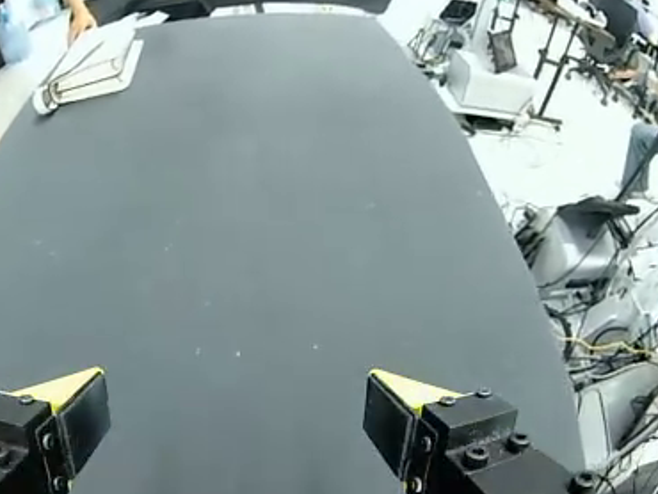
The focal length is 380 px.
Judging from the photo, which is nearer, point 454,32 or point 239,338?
point 239,338

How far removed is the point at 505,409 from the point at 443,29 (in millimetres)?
2409

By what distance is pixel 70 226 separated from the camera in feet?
1.077

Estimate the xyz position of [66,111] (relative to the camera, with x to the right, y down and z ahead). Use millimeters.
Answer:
(-394, -219, 452)

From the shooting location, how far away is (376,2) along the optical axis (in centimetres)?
104.1

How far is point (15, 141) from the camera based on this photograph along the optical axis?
1.329 ft

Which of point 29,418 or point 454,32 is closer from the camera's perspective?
point 29,418

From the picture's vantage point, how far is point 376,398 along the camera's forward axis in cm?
10.9

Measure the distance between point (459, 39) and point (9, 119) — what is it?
2.837m

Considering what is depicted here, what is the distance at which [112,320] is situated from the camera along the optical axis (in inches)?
10.95

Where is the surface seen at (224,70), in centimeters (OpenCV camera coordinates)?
(-15.0, -27.9, 52.7)

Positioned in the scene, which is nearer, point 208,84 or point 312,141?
point 312,141

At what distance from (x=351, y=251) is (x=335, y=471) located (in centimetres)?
19.3

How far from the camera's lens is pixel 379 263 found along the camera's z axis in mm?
345

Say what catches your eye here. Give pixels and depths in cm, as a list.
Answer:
- bag [91,63]: 43.7 cm

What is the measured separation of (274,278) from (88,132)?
0.348 m

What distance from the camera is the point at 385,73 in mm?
558

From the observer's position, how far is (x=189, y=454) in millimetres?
228
